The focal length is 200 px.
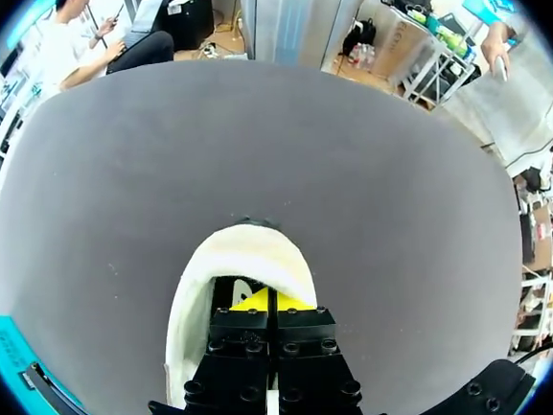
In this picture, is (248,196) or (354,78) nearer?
(248,196)

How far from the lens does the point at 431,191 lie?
228mm

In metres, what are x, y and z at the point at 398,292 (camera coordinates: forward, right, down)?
(0.184, 0.137, 0.095)

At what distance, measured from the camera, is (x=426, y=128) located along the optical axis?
10.54 inches

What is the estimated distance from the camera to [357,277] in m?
0.19

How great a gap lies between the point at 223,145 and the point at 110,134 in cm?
19.1

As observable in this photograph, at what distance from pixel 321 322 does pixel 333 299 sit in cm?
12.0

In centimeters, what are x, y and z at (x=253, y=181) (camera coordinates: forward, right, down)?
(20.8, -2.4, -2.7)

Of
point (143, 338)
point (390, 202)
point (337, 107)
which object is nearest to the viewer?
point (143, 338)

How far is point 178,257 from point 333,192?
0.17m

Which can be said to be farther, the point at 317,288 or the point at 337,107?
the point at 337,107

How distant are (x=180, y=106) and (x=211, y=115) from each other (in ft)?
0.17

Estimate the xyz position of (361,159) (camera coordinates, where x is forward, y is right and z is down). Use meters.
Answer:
(0.228, 0.104, -0.059)

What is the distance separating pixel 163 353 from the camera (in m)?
0.14

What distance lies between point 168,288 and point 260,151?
0.569ft

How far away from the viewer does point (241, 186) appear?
205mm

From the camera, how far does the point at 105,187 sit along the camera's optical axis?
0.19m

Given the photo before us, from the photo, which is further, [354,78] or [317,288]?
[354,78]

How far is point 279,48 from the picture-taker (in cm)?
46.4

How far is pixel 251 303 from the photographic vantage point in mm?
89

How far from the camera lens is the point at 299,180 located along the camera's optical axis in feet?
0.70

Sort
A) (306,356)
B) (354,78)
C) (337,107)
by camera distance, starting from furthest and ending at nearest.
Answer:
(354,78) > (337,107) > (306,356)

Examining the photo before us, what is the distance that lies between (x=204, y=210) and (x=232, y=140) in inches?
3.42
